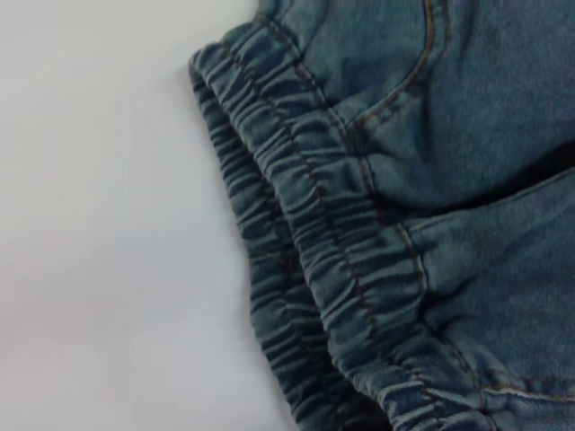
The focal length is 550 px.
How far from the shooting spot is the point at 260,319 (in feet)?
0.829

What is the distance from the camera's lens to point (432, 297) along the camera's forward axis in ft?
0.761

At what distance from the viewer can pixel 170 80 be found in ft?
0.923

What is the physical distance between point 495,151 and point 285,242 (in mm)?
104

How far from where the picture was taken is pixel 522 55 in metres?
0.260

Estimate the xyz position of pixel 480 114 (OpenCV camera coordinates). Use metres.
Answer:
(0.091, -0.048, 0.254)

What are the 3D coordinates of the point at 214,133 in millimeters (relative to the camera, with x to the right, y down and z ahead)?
(-33, -42, 270)

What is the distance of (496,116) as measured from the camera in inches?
9.93

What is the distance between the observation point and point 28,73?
29.1cm

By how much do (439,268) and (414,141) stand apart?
61 mm

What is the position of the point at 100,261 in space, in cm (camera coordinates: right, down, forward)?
(-8.9, 2.1, 27.0)

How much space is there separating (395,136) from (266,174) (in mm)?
63

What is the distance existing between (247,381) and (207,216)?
0.262ft

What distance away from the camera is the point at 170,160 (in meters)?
0.274

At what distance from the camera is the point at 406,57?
26.5 centimetres

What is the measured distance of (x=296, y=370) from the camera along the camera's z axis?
0.807 feet

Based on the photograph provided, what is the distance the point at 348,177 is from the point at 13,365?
184 mm

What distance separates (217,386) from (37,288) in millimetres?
102
